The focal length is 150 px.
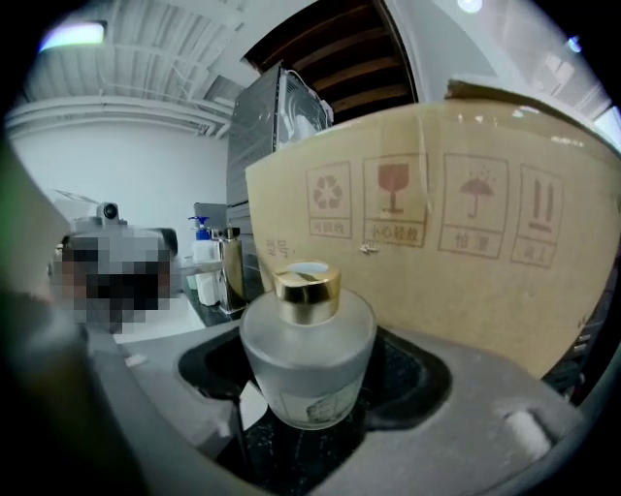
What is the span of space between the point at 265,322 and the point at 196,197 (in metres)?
2.486

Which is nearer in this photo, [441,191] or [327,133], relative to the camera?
[441,191]

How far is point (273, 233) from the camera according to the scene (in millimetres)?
209

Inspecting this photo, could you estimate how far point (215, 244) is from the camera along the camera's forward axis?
0.250m

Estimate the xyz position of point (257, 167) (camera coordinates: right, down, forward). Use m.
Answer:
(-0.081, -0.118, 0.196)

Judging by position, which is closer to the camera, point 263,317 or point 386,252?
point 263,317

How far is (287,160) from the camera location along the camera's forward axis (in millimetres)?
155

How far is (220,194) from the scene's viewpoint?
6.723ft

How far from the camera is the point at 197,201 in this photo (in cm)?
177.7

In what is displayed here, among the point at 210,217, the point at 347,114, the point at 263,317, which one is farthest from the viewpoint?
the point at 210,217

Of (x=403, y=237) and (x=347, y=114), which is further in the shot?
(x=347, y=114)

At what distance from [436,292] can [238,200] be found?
91.4cm

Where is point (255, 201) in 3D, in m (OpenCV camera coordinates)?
(-0.090, -0.071, 0.220)

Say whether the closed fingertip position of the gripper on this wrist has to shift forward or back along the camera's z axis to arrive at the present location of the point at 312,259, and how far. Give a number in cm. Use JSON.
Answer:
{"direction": "forward", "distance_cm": 6.4}

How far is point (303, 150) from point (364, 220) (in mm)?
97

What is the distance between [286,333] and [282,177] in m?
0.165

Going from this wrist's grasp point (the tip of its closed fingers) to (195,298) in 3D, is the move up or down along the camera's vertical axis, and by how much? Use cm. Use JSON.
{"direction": "down", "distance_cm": 8.3}

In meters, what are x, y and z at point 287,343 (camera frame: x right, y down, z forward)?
(-0.011, 0.045, 0.060)

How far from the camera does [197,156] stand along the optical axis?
165.6 centimetres

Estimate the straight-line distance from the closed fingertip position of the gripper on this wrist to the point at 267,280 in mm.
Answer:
174

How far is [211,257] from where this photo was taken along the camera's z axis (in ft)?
0.874

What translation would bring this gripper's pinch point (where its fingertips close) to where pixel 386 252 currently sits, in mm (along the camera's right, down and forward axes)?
(70, -48, 9)

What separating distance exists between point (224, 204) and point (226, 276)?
215.1cm

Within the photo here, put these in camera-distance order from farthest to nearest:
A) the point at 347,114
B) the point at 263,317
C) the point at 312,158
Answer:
the point at 347,114 > the point at 312,158 > the point at 263,317

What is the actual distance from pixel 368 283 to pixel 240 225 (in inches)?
32.35

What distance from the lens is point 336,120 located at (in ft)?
4.632

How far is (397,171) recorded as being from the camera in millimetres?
93
